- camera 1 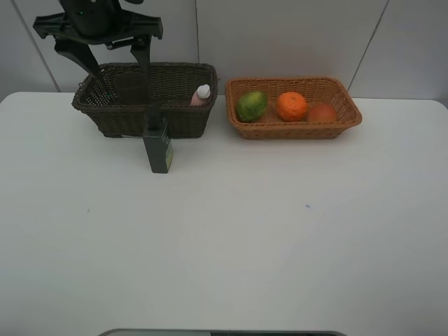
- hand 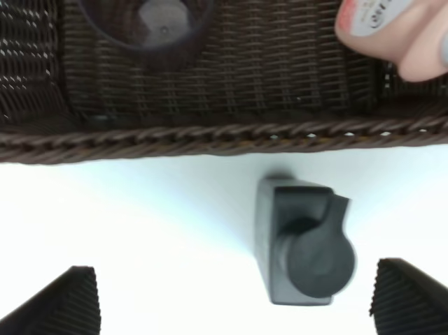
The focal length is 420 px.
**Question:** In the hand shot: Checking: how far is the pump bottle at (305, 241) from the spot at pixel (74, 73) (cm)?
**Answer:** 21.1 cm

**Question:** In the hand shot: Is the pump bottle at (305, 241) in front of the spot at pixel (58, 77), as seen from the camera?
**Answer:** Yes

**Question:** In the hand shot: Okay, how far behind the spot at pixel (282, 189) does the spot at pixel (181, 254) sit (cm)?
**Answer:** 9.5 cm

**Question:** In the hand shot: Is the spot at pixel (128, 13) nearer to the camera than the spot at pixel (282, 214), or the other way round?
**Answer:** The spot at pixel (282, 214)

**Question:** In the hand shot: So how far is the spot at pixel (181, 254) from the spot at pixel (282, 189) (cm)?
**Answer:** 12.6 cm

